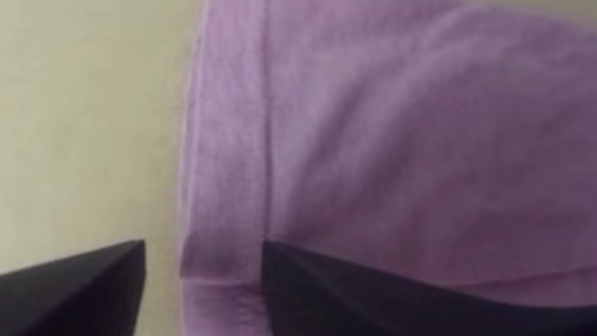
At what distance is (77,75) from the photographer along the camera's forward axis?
0.166 m

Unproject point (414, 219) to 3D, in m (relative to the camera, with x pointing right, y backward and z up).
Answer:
(0.039, -0.159, -0.017)

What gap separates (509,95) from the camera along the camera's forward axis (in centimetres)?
19.8

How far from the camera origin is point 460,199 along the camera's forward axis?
0.167m

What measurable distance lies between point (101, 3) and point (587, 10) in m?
0.296

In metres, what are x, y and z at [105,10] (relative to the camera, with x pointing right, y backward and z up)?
(-0.079, -0.185, 0.066)

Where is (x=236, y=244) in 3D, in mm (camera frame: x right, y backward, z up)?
(-18, -143, -23)

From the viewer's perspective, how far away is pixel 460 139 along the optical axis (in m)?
0.180

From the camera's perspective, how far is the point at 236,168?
15.9 cm

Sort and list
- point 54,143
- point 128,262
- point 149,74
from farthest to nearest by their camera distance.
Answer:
point 149,74
point 54,143
point 128,262

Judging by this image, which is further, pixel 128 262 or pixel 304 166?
pixel 304 166

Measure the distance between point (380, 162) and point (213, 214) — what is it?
60 millimetres

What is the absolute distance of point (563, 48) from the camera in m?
0.227

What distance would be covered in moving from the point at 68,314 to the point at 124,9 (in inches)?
6.35

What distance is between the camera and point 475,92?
0.636ft

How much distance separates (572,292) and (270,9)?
168 millimetres

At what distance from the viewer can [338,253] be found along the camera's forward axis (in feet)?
0.484

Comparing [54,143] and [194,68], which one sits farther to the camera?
[194,68]

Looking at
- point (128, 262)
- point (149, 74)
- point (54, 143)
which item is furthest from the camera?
point (149, 74)

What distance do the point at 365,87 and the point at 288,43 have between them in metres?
0.036

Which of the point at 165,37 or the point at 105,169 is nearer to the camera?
the point at 105,169

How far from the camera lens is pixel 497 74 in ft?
0.667

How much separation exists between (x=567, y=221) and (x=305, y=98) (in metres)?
0.116
